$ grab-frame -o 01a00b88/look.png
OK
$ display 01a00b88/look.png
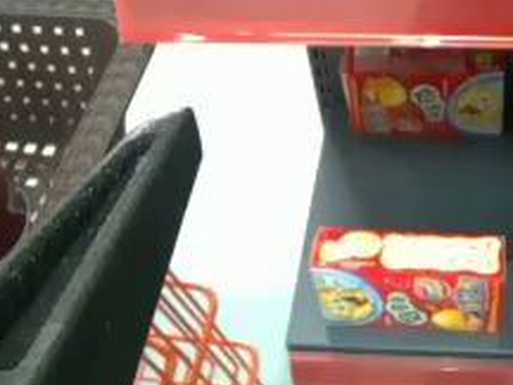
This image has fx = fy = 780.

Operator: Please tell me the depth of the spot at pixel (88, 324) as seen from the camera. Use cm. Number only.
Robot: 9.7
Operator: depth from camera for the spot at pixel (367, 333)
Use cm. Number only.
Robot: 60.1
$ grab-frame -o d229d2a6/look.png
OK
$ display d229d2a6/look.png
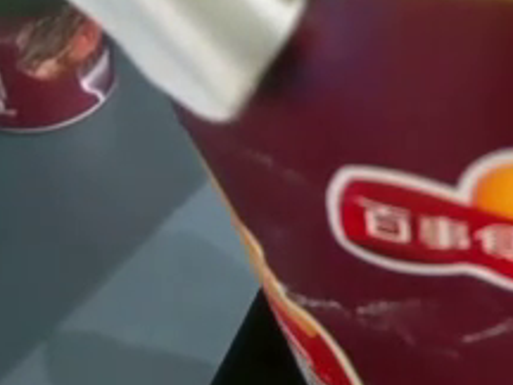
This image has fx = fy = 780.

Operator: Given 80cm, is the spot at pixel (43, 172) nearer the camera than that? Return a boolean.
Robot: True
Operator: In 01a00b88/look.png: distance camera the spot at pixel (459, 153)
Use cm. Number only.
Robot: 66.4
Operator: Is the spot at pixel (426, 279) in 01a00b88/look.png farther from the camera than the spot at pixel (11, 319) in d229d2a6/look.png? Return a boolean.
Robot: True
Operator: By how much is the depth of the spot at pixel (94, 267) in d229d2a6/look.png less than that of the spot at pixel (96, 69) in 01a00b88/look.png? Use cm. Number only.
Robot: 10.3
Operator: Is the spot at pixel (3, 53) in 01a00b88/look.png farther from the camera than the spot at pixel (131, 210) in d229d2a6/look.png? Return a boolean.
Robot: True
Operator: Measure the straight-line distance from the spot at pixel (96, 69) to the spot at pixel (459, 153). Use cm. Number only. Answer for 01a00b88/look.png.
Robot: 36.1
